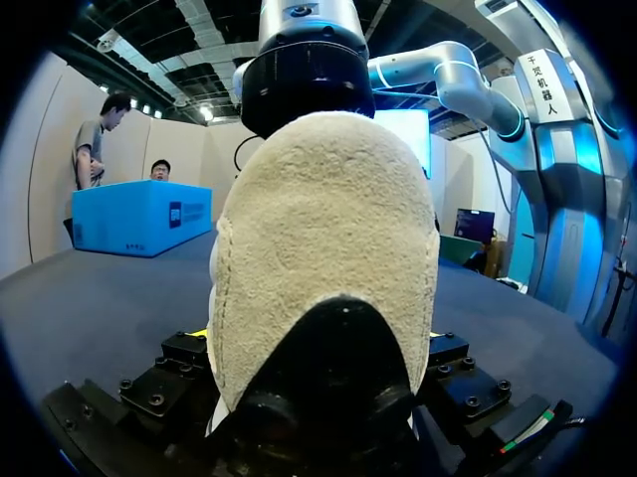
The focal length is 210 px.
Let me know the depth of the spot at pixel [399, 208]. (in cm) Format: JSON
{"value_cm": 6}
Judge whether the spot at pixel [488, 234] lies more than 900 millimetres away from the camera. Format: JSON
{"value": true}
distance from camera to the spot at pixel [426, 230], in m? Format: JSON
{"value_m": 0.06}
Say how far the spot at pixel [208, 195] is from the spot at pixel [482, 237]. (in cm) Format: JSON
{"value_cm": 254}
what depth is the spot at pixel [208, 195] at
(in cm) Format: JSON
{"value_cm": 59}
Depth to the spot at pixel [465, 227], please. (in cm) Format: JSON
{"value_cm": 211}
